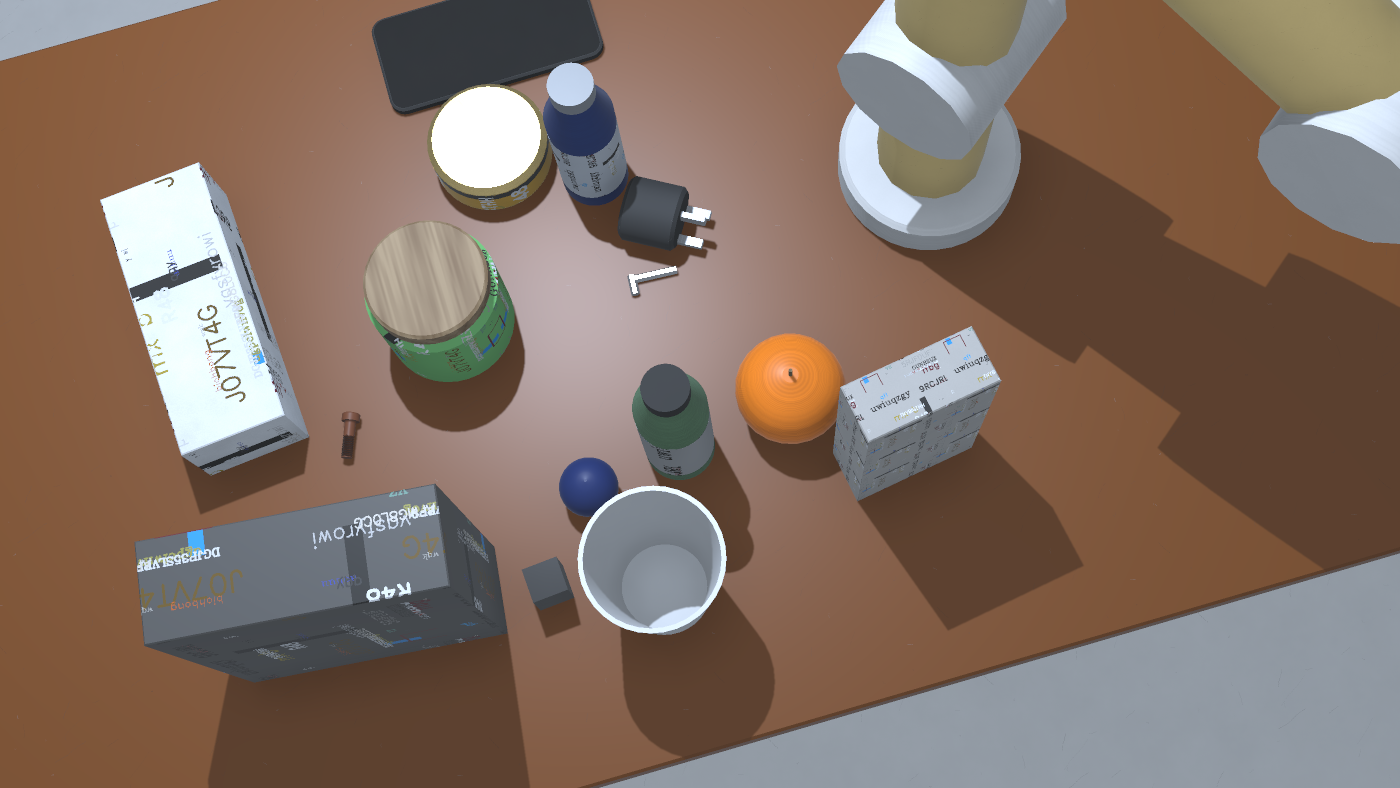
Relative to the camera, the block located at (547, 583) sits at a depth of 1093 mm.
Along the camera's viewing axis, the spot at (563, 129) is 1090 mm out.
From the viewpoint of this photo, the plug located at (658, 215) is 1153 mm away.
The distance from the can located at (489, 146) to the block located at (547, 583) is 311 mm.
Along the camera's viewing axis, the can located at (489, 146) is 1177 mm out.
The estimated depth of the spot at (933, 17) from the camera is 915 mm.
